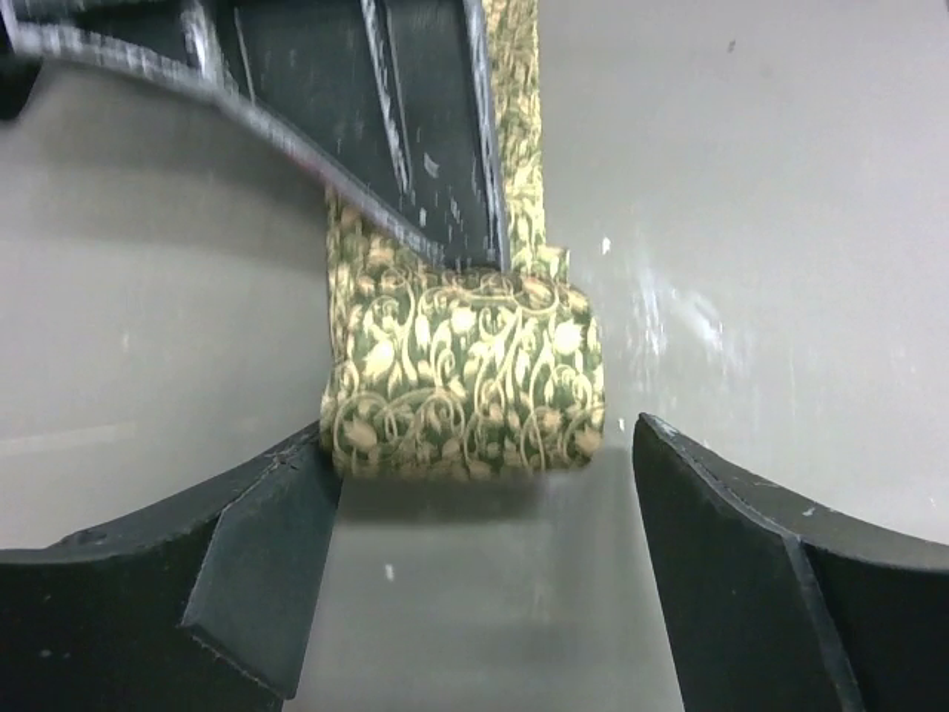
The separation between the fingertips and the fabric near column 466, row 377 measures 2.8cm.
